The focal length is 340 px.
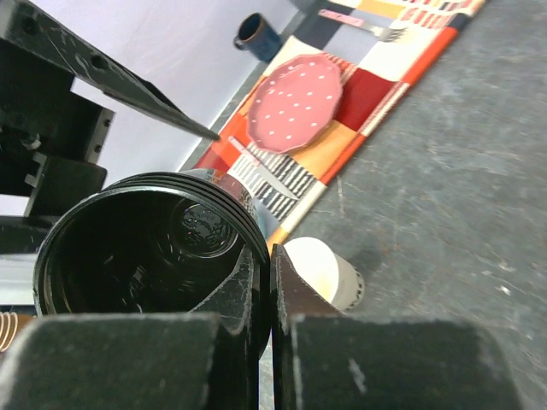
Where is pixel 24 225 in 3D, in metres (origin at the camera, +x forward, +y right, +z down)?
(0.183, -0.137, 0.011)

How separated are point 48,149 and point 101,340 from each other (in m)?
0.219

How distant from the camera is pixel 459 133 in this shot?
423 millimetres

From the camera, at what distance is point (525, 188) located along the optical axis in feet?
1.191

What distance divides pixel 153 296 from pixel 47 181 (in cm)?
10.6

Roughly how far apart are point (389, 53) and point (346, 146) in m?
0.166

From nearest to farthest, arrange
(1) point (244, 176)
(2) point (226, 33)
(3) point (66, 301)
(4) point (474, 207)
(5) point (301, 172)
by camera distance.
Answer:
(3) point (66, 301) → (4) point (474, 207) → (5) point (301, 172) → (1) point (244, 176) → (2) point (226, 33)

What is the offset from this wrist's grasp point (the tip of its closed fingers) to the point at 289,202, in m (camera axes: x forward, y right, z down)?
(0.396, 0.030, -0.025)

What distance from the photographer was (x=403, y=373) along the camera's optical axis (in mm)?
31

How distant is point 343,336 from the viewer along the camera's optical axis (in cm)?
3.3

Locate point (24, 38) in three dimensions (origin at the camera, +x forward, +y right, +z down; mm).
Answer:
(161, -121, -81)

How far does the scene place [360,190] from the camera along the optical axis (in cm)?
48.1

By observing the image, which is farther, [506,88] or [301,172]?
[301,172]

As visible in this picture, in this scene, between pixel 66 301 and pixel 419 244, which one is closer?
pixel 66 301

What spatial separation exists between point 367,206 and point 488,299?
0.181 metres

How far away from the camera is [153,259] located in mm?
173

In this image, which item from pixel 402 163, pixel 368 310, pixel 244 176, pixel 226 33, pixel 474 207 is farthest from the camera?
pixel 226 33

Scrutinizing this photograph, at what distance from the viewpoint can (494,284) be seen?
0.354 m

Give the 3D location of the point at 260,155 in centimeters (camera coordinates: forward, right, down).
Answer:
(61.9, -2.2, -9.4)

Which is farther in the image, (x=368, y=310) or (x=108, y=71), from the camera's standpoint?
(x=368, y=310)

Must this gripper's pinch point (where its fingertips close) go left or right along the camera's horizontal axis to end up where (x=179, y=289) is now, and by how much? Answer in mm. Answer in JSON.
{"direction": "left", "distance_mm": 46}

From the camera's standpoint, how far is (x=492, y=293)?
1.155 ft

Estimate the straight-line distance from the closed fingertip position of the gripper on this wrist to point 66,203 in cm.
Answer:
15.1

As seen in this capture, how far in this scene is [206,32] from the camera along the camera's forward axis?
69.6 centimetres

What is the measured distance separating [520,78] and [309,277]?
35.0cm

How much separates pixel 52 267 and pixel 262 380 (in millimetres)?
424

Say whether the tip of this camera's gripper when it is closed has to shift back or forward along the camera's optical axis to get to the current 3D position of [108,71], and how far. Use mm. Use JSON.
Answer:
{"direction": "forward", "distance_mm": 39}
